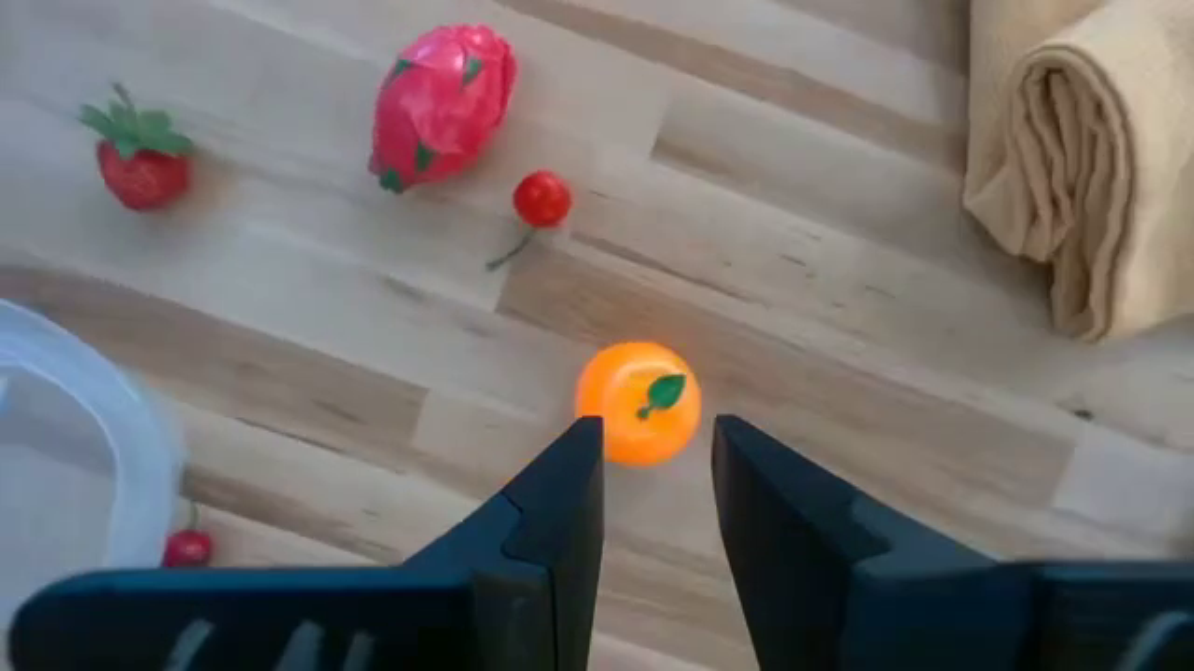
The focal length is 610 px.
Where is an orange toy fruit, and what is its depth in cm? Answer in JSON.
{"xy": [638, 399], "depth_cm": 24.3}
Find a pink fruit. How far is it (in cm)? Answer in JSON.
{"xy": [443, 101], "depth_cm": 23.6}
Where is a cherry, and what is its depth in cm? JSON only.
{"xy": [543, 194], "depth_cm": 26.1}
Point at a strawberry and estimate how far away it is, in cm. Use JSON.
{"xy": [142, 161], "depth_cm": 25.9}
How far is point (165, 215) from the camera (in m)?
0.28
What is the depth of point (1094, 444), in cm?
28.5
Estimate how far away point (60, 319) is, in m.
0.29
